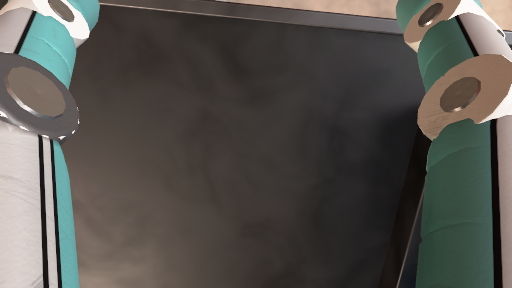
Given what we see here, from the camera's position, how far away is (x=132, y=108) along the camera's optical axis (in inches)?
11.12

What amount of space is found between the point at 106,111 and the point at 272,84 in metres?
0.135

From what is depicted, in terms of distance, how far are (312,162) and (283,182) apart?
0.097ft

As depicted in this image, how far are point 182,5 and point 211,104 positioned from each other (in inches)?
2.94

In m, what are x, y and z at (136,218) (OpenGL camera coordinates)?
(-0.106, -0.066, -0.314)

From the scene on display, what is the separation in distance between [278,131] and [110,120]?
0.136 m

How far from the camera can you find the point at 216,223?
1.019 ft

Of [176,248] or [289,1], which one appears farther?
[289,1]

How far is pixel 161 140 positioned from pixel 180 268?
0.124 meters

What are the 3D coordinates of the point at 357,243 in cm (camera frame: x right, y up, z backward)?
(8.9, -8.7, -30.9)

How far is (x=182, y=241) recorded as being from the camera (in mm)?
318

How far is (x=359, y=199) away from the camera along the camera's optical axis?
296mm

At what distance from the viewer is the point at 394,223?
0.975 feet

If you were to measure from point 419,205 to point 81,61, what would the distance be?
277 millimetres

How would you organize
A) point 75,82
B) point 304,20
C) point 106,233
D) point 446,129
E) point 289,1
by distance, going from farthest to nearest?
point 289,1 > point 106,233 > point 75,82 > point 304,20 > point 446,129

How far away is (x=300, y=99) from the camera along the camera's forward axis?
0.272 m

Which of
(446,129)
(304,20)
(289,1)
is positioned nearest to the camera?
(446,129)

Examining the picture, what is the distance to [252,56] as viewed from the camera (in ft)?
0.868

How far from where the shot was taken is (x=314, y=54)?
0.262m

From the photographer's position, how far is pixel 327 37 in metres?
0.257

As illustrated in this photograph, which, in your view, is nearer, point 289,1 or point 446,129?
point 446,129

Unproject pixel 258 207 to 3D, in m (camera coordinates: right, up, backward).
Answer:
(0.002, -0.055, -0.303)

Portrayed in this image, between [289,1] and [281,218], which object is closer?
[281,218]
